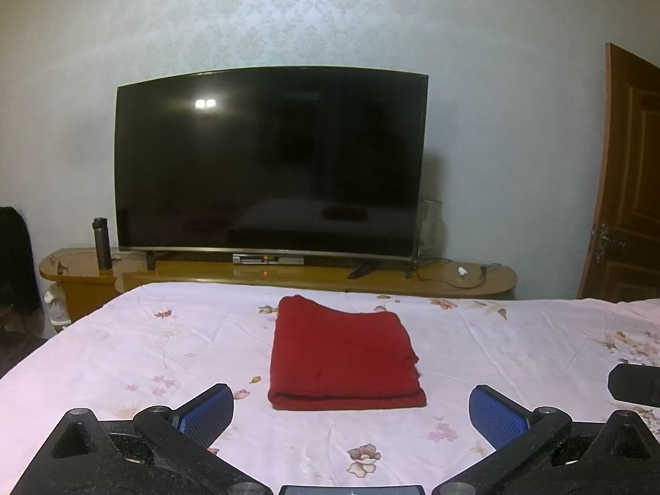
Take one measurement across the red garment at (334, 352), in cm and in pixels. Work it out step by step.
True size ≈ 23.5 cm
Edges: (271, 352), (415, 352)
Size in the image = 415 − 271 = 144 px
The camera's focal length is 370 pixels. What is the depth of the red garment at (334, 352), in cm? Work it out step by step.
Distance = focal length × true size / size in the image = 370 × 23.5 / 144 = 60.4 cm
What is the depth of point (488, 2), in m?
1.11
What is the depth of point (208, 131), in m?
1.12
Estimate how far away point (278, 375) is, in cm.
53.7
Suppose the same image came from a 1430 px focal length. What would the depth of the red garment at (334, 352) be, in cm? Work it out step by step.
Distance = focal length × true size / size in the image = 1430 × 23.5 / 144 = 233.4 cm
